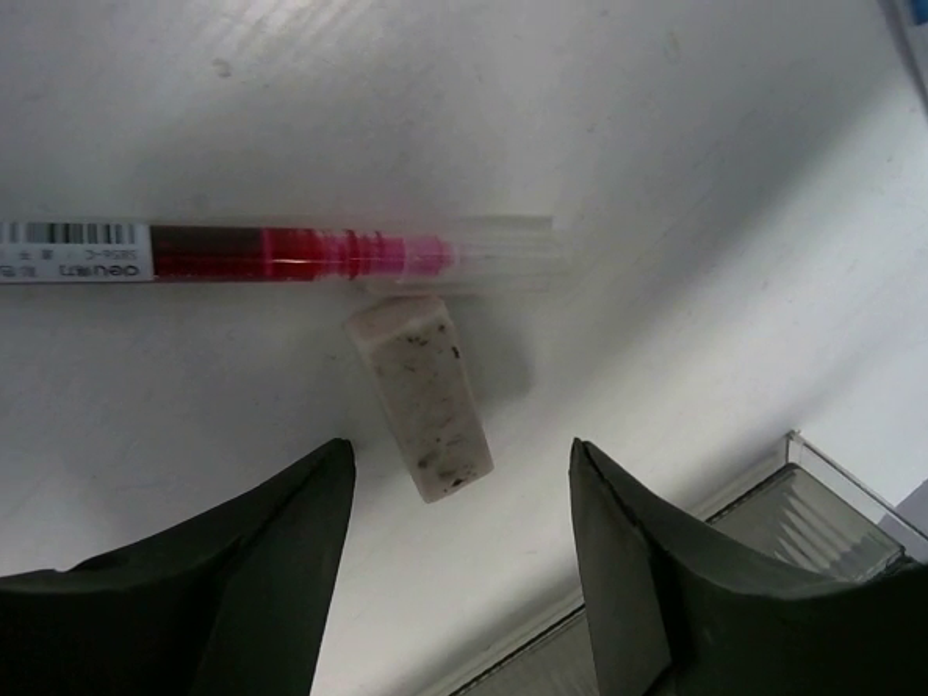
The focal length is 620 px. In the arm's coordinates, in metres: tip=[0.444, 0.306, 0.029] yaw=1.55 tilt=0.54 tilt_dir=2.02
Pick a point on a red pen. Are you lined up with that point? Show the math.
Red pen: at (280, 251)
Going straight down, the gripper lands at: (456, 448)
Offset right in the image: about -0.030 m
Offset up in the image: about 0.057 m
Image right, in the arm's axes = (cos(yaw), sin(yaw)) = (cos(1.55), sin(1.55)) = (0.021, 1.000)
Image up, in the arm's axes = (-sin(yaw), cos(yaw)) = (-1.000, 0.021)
Move = offset right * image right + offset up * image up = -0.030 * (0.021, 1.000) + 0.057 * (-1.000, 0.021) = (-0.058, -0.029) m
Target = tip + move = (0.444, 0.306) + (-0.058, -0.029) = (0.386, 0.277) m
Distance to move = sqrt((-0.058)^2 + (-0.029)^2) = 0.065 m
Lined up (within 0.02 m)? 0.065 >= 0.02, so no
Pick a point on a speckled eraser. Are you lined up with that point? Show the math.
Speckled eraser: at (424, 399)
Going straight down, the gripper lands at: (456, 448)
Offset right in the image: about -0.007 m
Offset up in the image: about 0.018 m
Image right, in the arm's axes = (cos(yaw), sin(yaw)) = (cos(1.55), sin(1.55)) = (0.021, 1.000)
Image up, in the arm's axes = (-sin(yaw), cos(yaw)) = (-1.000, 0.021)
Move = offset right * image right + offset up * image up = -0.007 * (0.021, 1.000) + 0.018 * (-1.000, 0.021) = (-0.018, -0.007) m
Target = tip + move = (0.444, 0.306) + (-0.018, -0.007) = (0.426, 0.299) m
Distance to move = sqrt((-0.018)^2 + (-0.007)^2) = 0.019 m
Lined up (within 0.02 m)? 0.019 < 0.02, so yes
